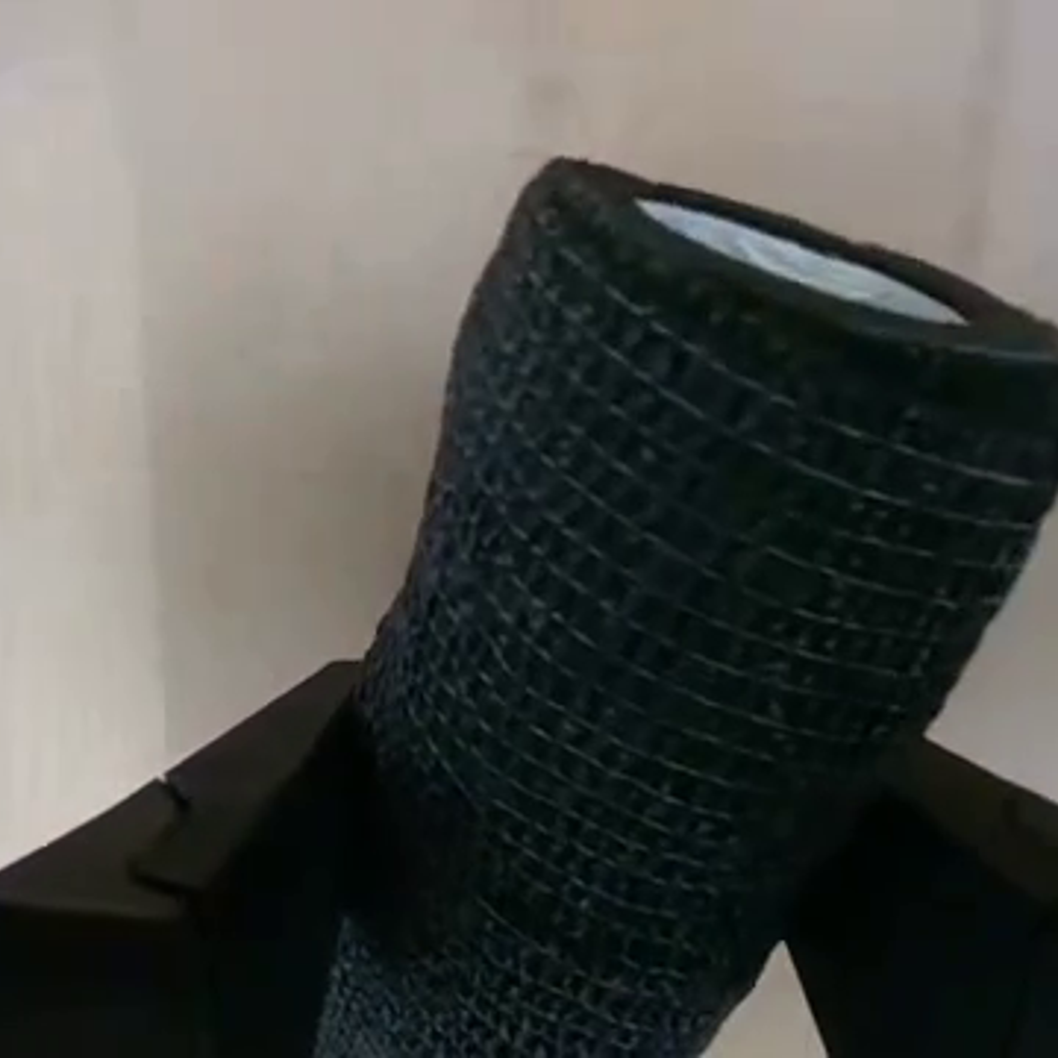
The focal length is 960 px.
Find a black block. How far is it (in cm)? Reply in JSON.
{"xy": [718, 615], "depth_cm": 6.5}
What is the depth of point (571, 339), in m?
0.07
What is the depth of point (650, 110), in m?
0.10
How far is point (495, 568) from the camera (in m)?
0.07
